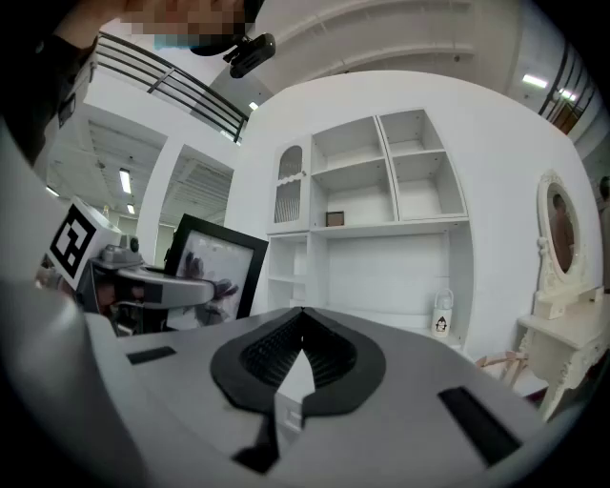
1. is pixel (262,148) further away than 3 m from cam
nope
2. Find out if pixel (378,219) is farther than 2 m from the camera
nope
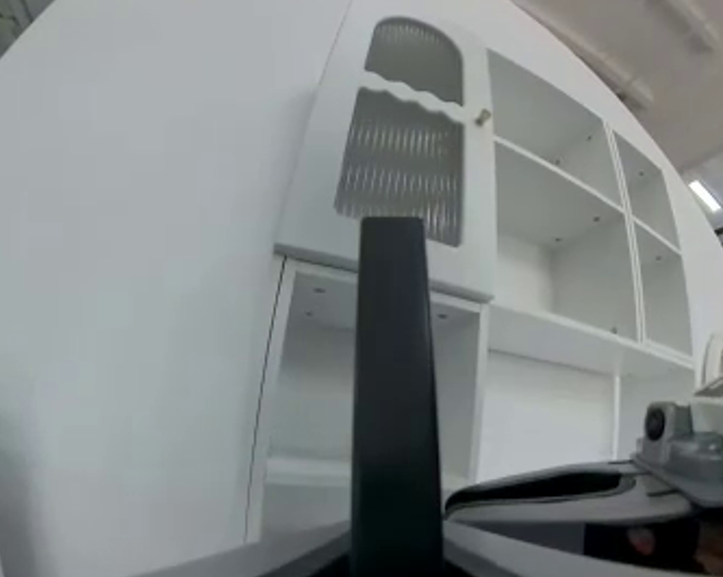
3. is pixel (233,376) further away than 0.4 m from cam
yep
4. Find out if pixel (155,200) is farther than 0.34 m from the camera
yep
